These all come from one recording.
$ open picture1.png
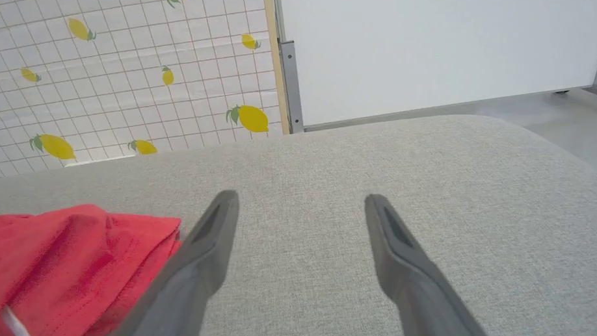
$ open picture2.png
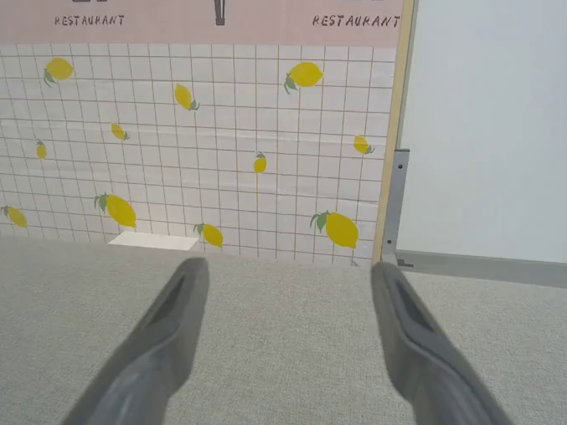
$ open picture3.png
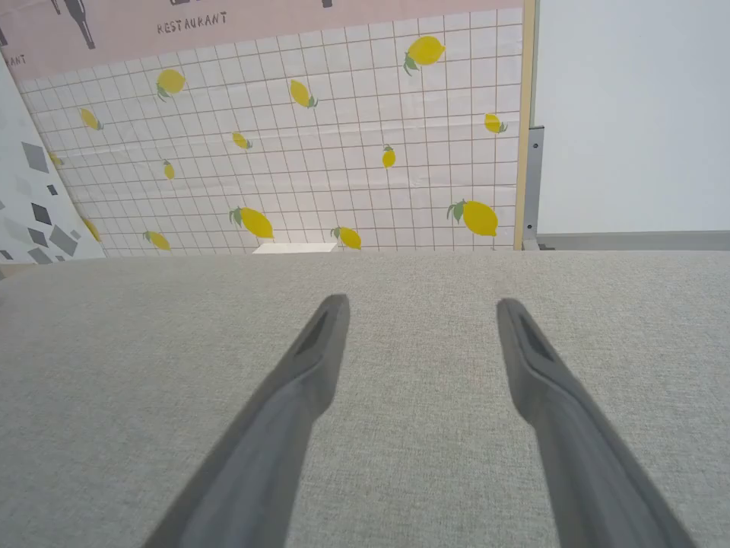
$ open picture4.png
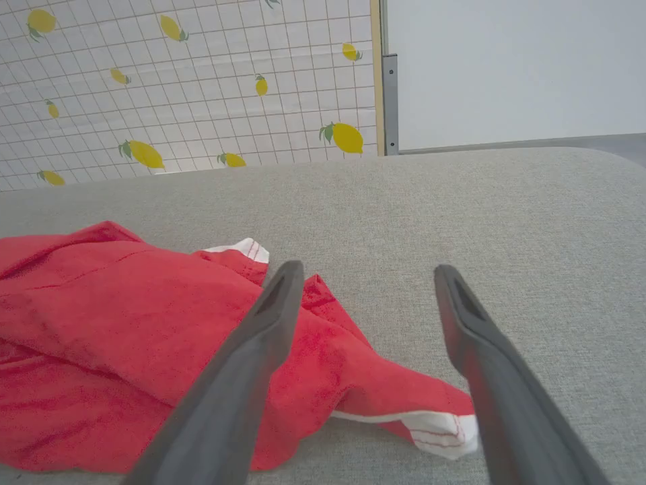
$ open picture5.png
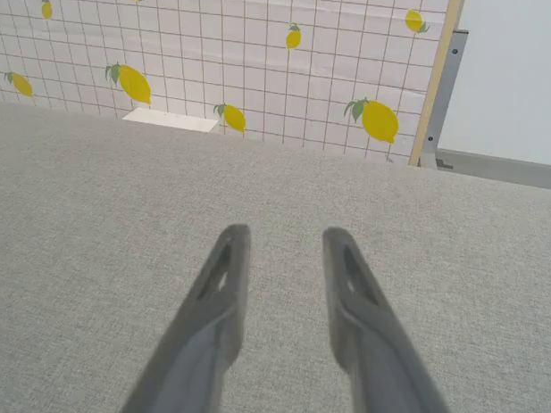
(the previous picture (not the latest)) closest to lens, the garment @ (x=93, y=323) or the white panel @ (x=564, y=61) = garment
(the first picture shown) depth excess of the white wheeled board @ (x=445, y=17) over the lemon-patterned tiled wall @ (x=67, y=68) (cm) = 19.1
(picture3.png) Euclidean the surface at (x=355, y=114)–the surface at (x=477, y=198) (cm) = 33.0
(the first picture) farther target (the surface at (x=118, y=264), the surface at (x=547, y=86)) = surface at (x=547, y=86)
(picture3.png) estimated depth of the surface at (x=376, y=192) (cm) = 90.8
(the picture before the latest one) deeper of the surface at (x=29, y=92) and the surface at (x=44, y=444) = surface at (x=29, y=92)
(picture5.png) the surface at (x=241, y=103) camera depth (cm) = 102.1
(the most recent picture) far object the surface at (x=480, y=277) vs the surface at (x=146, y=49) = surface at (x=146, y=49)
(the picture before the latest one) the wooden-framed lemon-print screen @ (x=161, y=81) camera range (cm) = 88.1
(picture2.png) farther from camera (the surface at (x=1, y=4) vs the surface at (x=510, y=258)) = surface at (x=510, y=258)
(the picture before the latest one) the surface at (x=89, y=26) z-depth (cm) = 81.5
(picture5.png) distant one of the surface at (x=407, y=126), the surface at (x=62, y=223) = surface at (x=407, y=126)
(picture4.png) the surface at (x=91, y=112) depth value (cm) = 95.4
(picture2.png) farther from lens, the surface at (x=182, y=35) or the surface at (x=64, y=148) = surface at (x=64, y=148)
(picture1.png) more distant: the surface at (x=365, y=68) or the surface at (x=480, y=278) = surface at (x=365, y=68)
